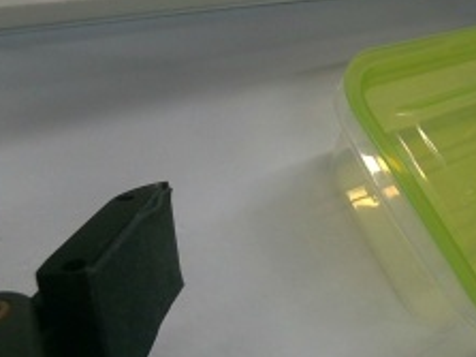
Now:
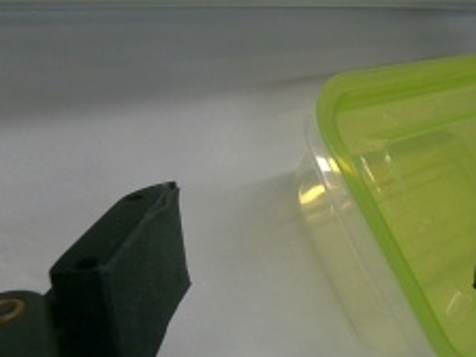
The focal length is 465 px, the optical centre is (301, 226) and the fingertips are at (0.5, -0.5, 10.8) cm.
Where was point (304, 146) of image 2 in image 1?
[338, 126]
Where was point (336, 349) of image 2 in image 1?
[381, 318]
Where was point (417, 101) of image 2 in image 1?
[448, 72]
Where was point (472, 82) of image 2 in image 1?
out of view
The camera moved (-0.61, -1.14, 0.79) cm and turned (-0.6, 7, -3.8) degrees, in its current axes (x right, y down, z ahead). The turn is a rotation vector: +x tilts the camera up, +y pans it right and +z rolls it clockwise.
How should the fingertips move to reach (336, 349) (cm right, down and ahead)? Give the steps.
Same point in image 1: (381, 318)
Lens distortion: small
Corrected for the turn = (381, 318) rotated by (0.6, -7, 3.8) degrees = (317, 315)
Disparity in y = 315 - 349 = -34 px
Pixels from centre = 315 - 226 = 89 px
Depth = (focal length * move down - pixels from centre * move ahead) / disparity = (465 * (-1.14) - 89 * 0.79) / (-34) = (-530.1 - 70.31) / (-34) = -600.41 / (-34) = 17.7 cm
Right of the camera = (x - centre x) * depth / focal length = (336 - 301) * 17.7 / 465 = 1.3 cm
Down from the camera = (y - centre y) * depth / focal length = (349 - 226) * 17.7 / 465 = 4.7 cm
From the fingertips = (right, down, depth) - fingertips = (1.3, 4.7, 17.7) - (0.5, -0.5, 10.8) = (0.8, 5.2, 6.9) cm
Between the fingers? no
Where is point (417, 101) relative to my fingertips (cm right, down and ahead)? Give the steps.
Same point in image 1: (448, 72)
Lens distortion: small
Corrected for the turn = (448, 72) rotated by (0.6, -7, 3.8) degrees = (398, 79)
Disparity in y = 79 - 101 = -22 px
Pixels from centre = 79 - 226 = -147 px
Depth = (focal length * move down - pixels from centre * move ahead) / disparity = (465 * (-1.14) - (-147) * 0.79) / (-22) = (-530.1 - (-116.13)) / (-22) = -413.97 / (-22) = 18.8 cm
Right of the camera = (x - centre x) * depth / focal length = (417 - 301) * 18.8 / 465 = 4.7 cm
Down from the camera = (y - centre y) * depth / focal length = (101 - 226) * 18.8 / 465 = -5.1 cm
From the fingertips = (right, down, depth) - fingertips = (4.7, -5.1, 18.8) - (0.5, -0.5, 10.8) = (4.2, -4.6, 8.0) cm
Between the fingers? no
